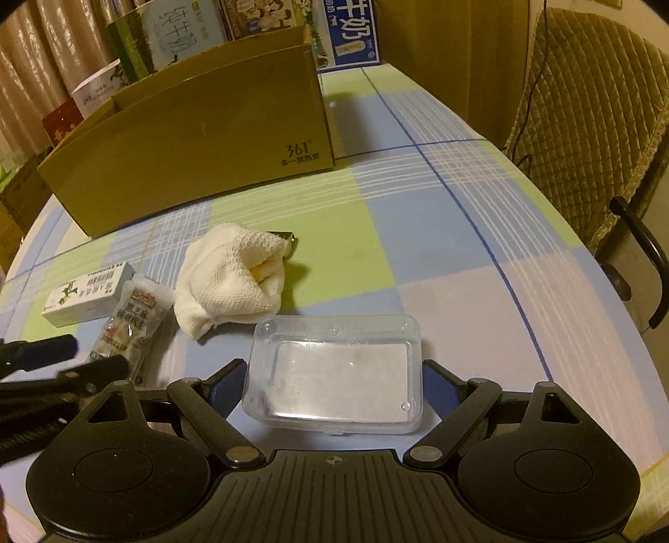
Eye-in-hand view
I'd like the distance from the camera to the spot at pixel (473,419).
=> 0.069 m
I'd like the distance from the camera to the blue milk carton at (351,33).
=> 0.444 m
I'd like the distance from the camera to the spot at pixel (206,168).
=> 0.271 m
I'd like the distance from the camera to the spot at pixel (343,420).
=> 0.119 m
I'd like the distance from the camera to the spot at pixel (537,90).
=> 0.526 m
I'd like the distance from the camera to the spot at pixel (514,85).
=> 0.646 m
